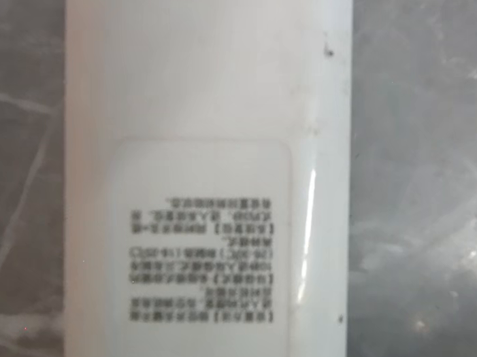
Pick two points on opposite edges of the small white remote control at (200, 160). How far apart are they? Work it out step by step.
Real span ≈ 5.1 cm
Edge pixels: (65, 159), (349, 163)
Apparent span = √((349 − 65)² + (163 − 159)²) = 284 px
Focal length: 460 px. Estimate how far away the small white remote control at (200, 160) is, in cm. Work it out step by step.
Distance = focal length × real span / apparent span = 460 × 5.1 / 284 = 8.3 cm
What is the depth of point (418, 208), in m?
0.098
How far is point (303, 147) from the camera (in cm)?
8.1
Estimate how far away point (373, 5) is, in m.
0.097
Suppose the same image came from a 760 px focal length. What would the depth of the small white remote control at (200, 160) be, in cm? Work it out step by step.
Distance = focal length × real span / apparent span = 760 × 5.1 / 284 = 13.6 cm
